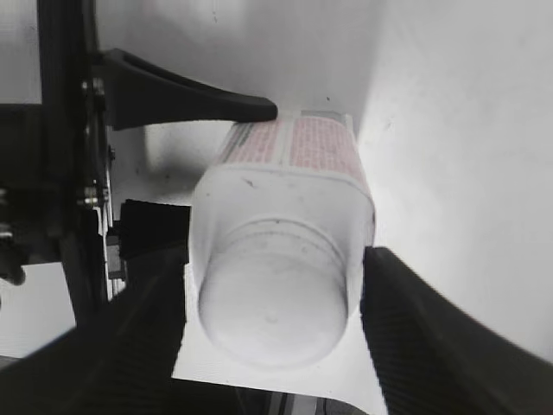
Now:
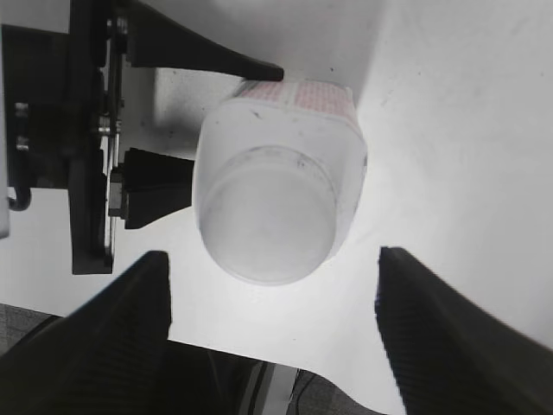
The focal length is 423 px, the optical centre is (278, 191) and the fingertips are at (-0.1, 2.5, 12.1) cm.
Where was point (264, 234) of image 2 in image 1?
[268, 322]
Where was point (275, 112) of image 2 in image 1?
[269, 178]
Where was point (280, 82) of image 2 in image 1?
[274, 124]
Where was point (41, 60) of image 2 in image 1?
[16, 139]
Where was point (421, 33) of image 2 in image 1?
[419, 49]
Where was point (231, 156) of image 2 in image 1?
[226, 233]
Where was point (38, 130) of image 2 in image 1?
[19, 213]
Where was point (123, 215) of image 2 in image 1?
[123, 278]
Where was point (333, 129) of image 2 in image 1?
[334, 190]
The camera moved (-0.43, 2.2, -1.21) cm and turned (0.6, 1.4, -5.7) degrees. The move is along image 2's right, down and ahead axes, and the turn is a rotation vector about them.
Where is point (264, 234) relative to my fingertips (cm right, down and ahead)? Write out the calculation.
Match in image 1: (268, 322)
Lens distortion: small
With the camera's turn undone = (268, 322) rotated by (-0.6, -1.4, 5.7) degrees = (244, 325)
Disparity in y = 325 - 234 = 91 px
Pixels from centre = 325 - 191 = 134 px
Depth = (focal length * move down - pixels from centre * move ahead) / disparity = (423 * 2.2 - 134 * (-1.21)) / 91 = (930.6 - (-162.14)) / 91 = 1092.74 / 91 = 12.0 cm
Right of the camera = (x - centre x) * depth / focal length = (264 - 278) * 12.0 / 423 = -0.4 cm
Down from the camera = (y - centre y) * depth / focal length = (234 - 191) * 12.0 / 423 = 1.2 cm
From the fingertips = (right, down, depth) - fingertips = (-0.4, 1.2, 12.0) - (-0.1, 2.5, 12.1) = (-0.3, -1.3, -0.1) cm
Would closing now pinch that exact spot? maybe
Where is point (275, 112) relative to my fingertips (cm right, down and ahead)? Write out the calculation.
Match in image 1: (269, 178)
Lens distortion: small
With the camera's turn undone = (269, 178) rotated by (-0.6, -1.4, 5.7) degrees = (260, 181)
Disparity in y = 181 - 112 = 69 px
Pixels from centre = 181 - 191 = -10 px
Depth = (focal length * move down - pixels from centre * move ahead) / disparity = (423 * 2.2 - (-10) * (-1.21)) / 69 = (930.6 - 12.1) / 69 = 918.5 / 69 = 13.3 cm
Right of the camera = (x - centre x) * depth / focal length = (275 - 278) * 13.3 / 423 = -0.1 cm
Down from the camera = (y - centre y) * depth / focal length = (112 - 191) * 13.3 / 423 = -2.5 cm
From the fingertips = (right, down, depth) - fingertips = (-0.1, -2.5, 13.3) - (-0.1, 2.5, 12.1) = (0.0, -5.0, 1.2) cm
Would closing now pinch that exact spot? no
